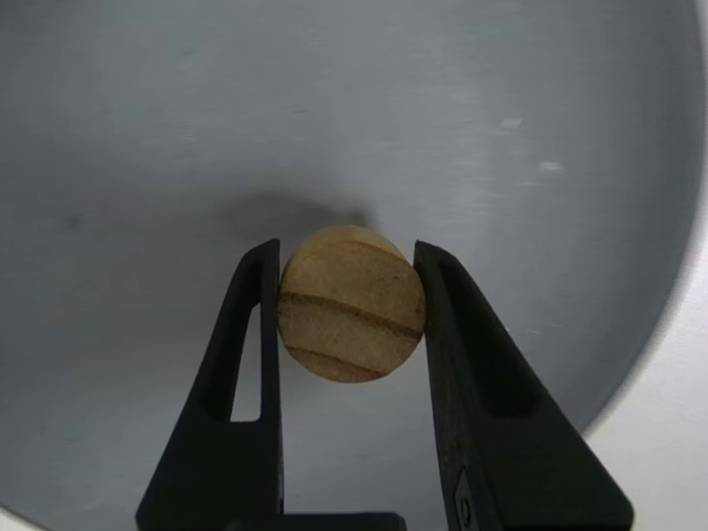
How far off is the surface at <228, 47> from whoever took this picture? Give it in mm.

130 mm

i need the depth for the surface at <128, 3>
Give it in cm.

12.4 cm

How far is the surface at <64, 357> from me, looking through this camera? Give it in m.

0.154 m

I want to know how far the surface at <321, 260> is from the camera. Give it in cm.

11.1 cm

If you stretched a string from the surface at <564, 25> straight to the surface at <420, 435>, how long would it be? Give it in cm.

12.0 cm

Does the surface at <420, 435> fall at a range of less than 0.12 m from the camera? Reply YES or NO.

NO

